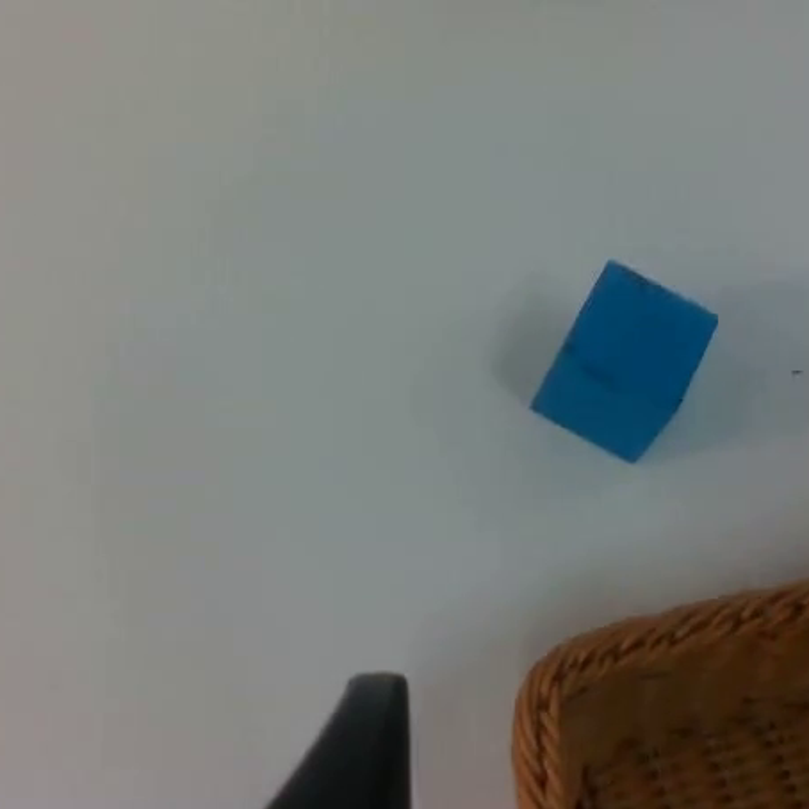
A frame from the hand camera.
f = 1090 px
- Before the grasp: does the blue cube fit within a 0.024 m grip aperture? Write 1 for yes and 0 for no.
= 0
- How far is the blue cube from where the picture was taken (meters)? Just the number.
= 0.410
